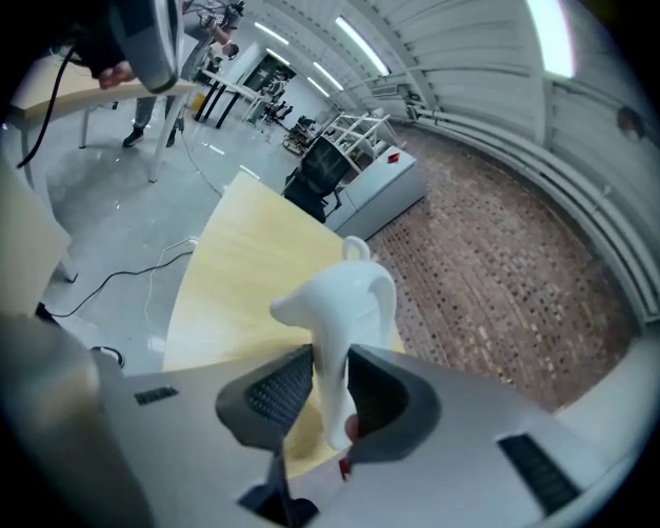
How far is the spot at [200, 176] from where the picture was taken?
110.3 centimeters, roughly.
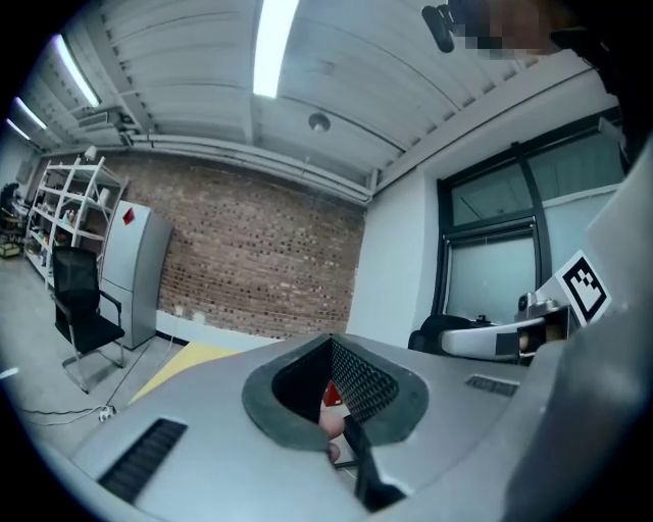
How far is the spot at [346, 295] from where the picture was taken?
190.0 centimeters, roughly.
